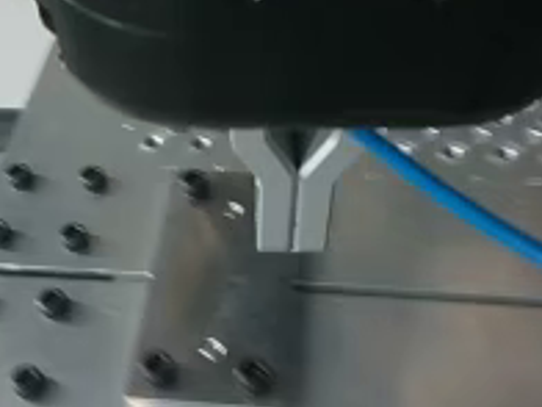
Which lies at the greater depth: the point at <67, 264> or the point at <214, 391>?
[A] the point at <214, 391>
[B] the point at <67, 264>
[B]
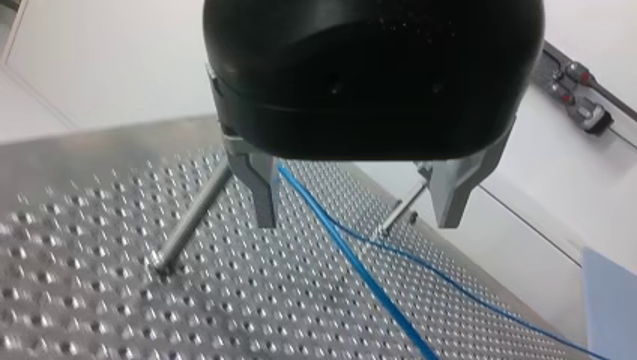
Which lies at the greater depth: the point at <395, 287> or the point at <3, 65>?
[A] the point at <395, 287>
[B] the point at <3, 65>
[B]
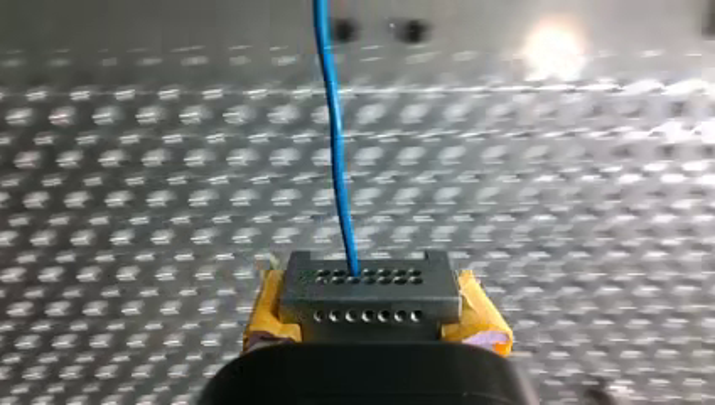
Which lies at the greater depth: the point at <473, 48> or the point at <21, 333>?
[A] the point at <473, 48>
[B] the point at <21, 333>
[B]
